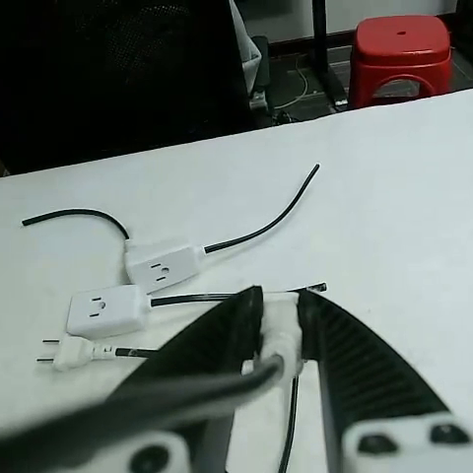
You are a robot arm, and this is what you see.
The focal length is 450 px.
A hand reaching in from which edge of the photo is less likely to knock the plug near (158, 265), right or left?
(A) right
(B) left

(A) right

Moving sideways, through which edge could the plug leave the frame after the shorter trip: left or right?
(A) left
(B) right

(A) left

